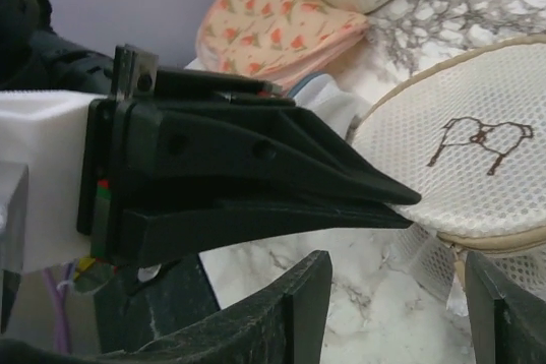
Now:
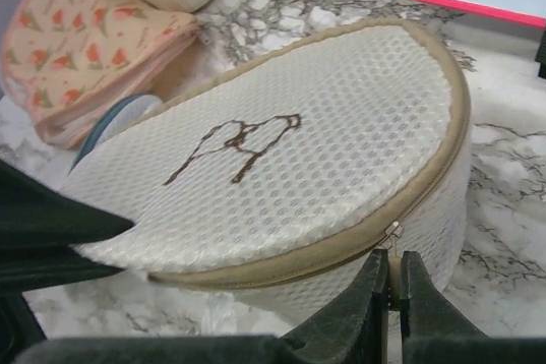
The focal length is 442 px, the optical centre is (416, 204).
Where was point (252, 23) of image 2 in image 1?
[414, 31]
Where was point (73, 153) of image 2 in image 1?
hidden
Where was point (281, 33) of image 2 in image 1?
[440, 42]
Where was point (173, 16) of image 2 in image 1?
[350, 15]
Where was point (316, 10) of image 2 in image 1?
[475, 27]
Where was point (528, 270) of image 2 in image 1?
out of view
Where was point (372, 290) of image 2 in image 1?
on the gripper
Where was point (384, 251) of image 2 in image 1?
moved
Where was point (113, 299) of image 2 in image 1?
hidden
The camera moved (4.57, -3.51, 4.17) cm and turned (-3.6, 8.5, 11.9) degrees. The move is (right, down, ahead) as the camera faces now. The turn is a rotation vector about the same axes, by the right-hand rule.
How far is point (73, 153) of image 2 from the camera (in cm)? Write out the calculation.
Match in image 1: hidden, so can't triangulate
Estimated depth ≈ 40.5 cm
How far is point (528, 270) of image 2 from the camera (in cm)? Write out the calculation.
Match in image 1: out of view, so can't triangulate
Estimated depth ≈ 25.9 cm
